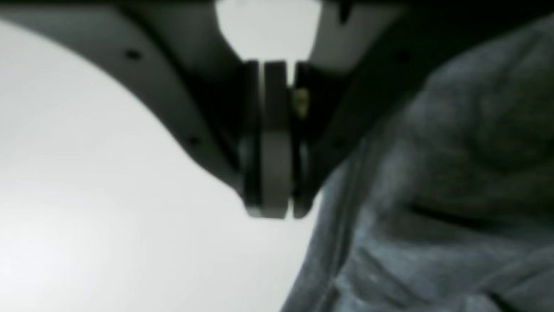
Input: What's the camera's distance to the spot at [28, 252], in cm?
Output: 18.7 cm.
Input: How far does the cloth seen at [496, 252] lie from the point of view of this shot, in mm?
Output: Estimated at 179 mm.
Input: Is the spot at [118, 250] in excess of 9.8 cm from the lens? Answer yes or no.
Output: Yes.
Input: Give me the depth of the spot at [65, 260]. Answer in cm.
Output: Somewhere near 18.5 cm.
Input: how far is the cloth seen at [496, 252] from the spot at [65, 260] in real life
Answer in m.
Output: They're about 0.204 m apart.
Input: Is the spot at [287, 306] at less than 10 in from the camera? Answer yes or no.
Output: Yes.
